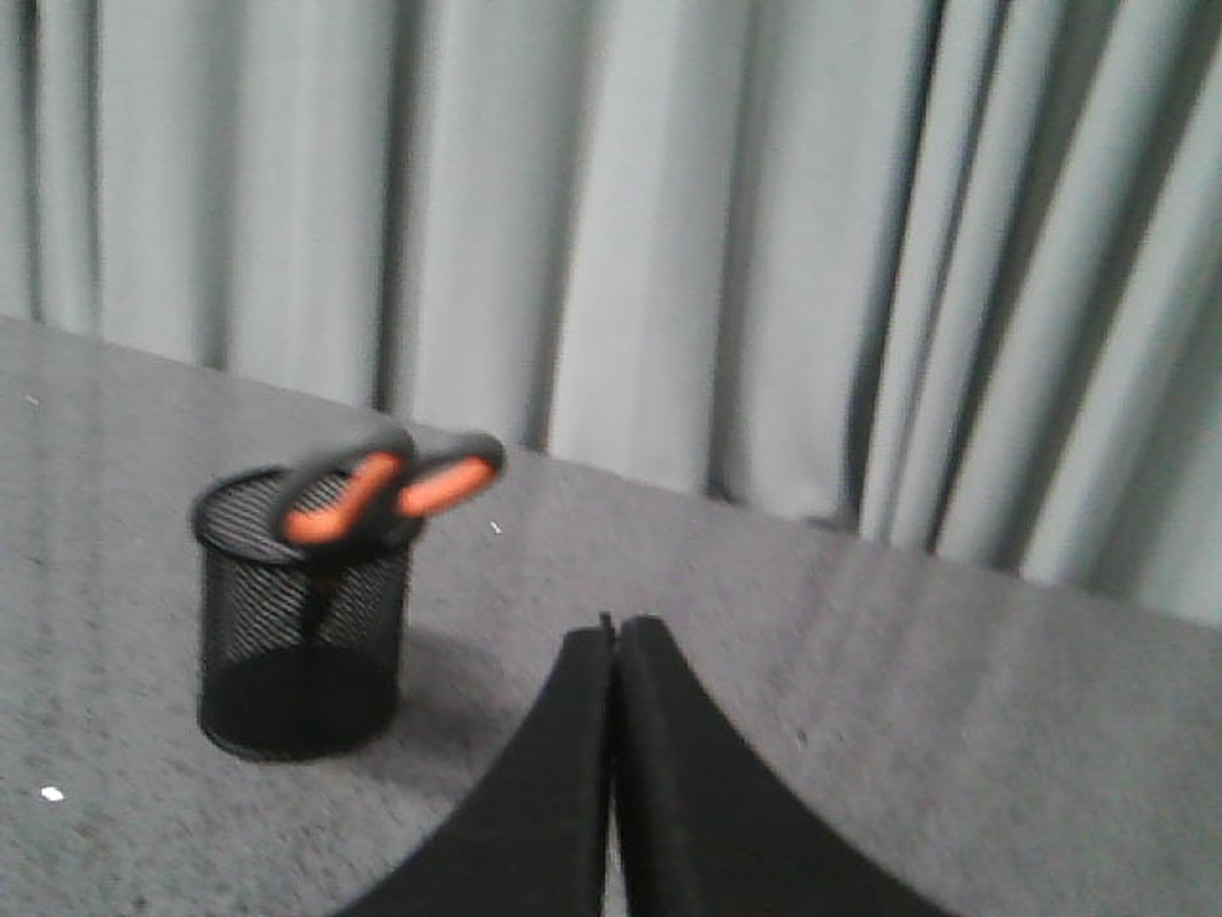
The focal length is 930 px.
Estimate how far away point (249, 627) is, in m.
0.350
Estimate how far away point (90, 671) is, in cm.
41.1
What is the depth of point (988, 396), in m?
0.650
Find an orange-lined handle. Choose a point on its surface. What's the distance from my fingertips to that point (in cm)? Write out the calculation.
Where the fingertips would meet: at (623, 692), depth ≈ 11.7 cm
Orange-lined handle: at (440, 491), depth ≈ 33.0 cm
Forward = object depth - fingertip depth = 33.0 - 11.7 = 21.3 cm
Right of the fingertips ≈ -6.4 cm
Down from the fingertips ≈ -1.3 cm
Distance = √(forward² + right² + down²) = √(21.3² + (-6.4)² + (-1.3)²) = 22.3 cm
